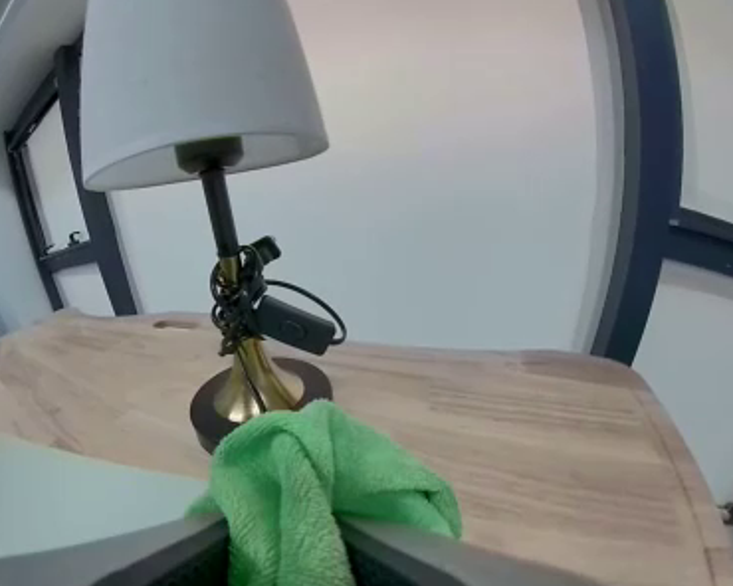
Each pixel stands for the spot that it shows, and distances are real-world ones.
Give me the direct distance from the spot at pixel <395, 274> to the spot at pixel <351, 280>. Roughly is fine.
Answer: 4 inches.
Point to the cloth.
Answer: <292, 545>
